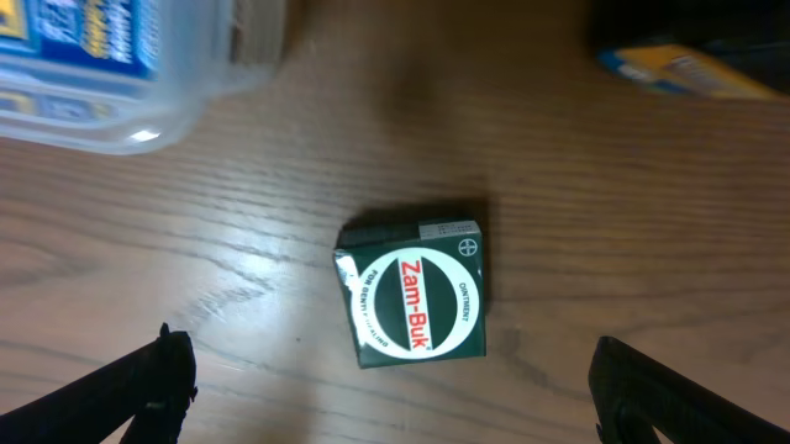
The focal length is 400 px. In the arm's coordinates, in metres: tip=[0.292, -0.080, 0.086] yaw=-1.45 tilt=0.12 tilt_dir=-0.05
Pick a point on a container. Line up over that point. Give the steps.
Container: at (116, 65)
Going straight down, the gripper lands at: (388, 248)
Offset right in the image ≈ -0.096 m
Offset up in the image ≈ 0.070 m
Image right, in the arm's axes = (cos(yaw), sin(yaw)) = (cos(-1.45), sin(-1.45)) = (0.121, -0.993)
Image up, in the arm's axes = (-sin(yaw), cos(yaw)) = (0.993, 0.121)
Move = offset right × image right + offset up × image up = -0.096 × (0.121, -0.993) + 0.070 × (0.993, 0.121) = (0.058, 0.104) m
Goal = tip + move = (0.292, -0.080) + (0.058, 0.104) = (0.350, 0.024) m
Distance to move = √(0.058² + 0.104²) = 0.119 m
Lined up before moving (within 0.02 m)? 0.119 ≥ 0.02, so no
